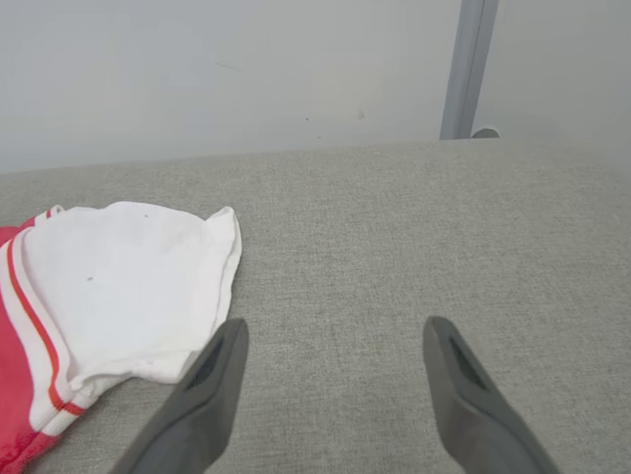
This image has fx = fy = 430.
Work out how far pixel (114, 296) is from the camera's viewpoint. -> Approx. 22.5 cm
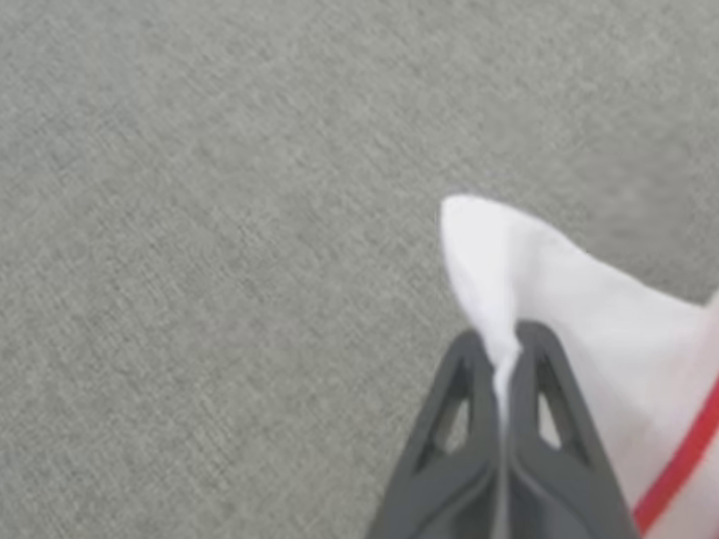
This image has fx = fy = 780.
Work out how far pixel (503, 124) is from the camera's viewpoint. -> Approx. 20.6 cm
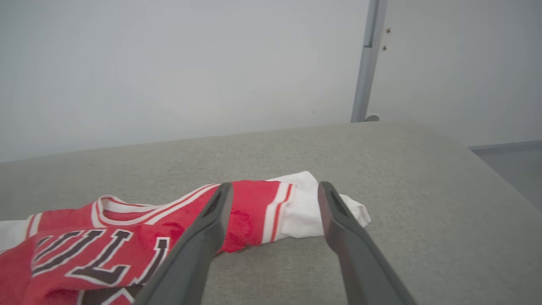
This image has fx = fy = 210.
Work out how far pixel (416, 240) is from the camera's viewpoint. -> Approx. 20.5 cm
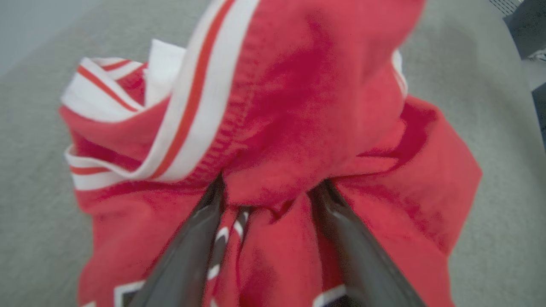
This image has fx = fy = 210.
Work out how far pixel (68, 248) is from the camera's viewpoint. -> Approx. 9.4 cm
